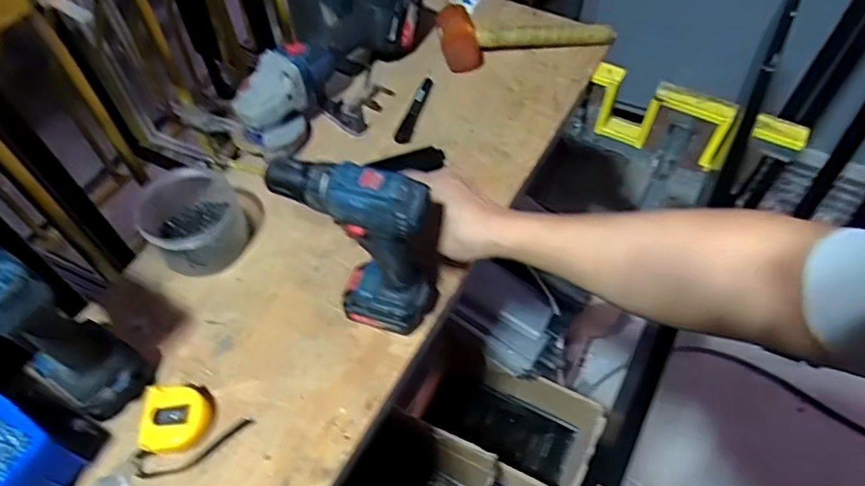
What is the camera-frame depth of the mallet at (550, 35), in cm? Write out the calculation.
Edges: (435, 17), (613, 43)
Real size across the line of sight ≈ 29.3 cm
Apparent size = √((613 − 435)² + (43 − 17)²) = 180 px
Focal length ≈ 550 px
Depth = focal length × real size ÷ apparent size = 550 × 29.3 ÷ 180 = 89.5 cm
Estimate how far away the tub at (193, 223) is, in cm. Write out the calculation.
Edges: (135, 222), (250, 223)
Real size across the line of sight ≈ 14.2 cm
Apparent size = √((250 − 135)² + (223 − 222)²) = 115 px
Depth = focal length × real size ÷ apparent size = 550 × 14.2 ÷ 115 = 67.9 cm
